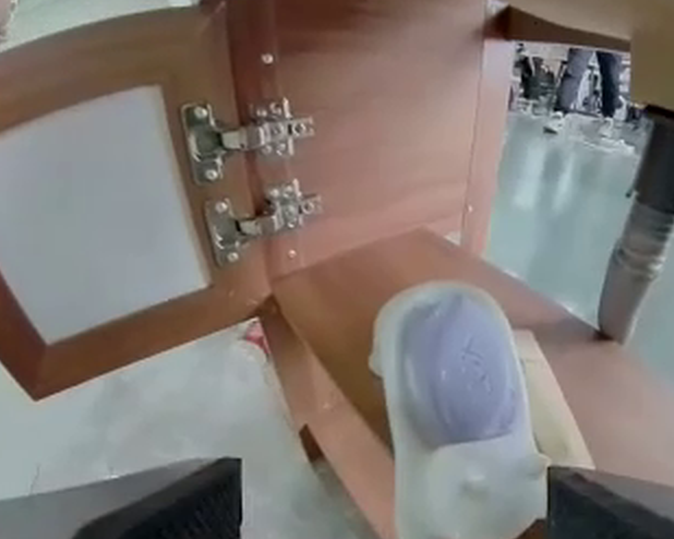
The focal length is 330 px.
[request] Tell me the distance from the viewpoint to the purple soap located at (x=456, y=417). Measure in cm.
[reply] 15.6
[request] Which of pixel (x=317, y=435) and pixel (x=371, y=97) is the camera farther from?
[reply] pixel (x=317, y=435)
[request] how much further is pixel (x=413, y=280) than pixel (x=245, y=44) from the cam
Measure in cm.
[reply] 10.3
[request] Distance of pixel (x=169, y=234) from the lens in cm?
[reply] 28.2
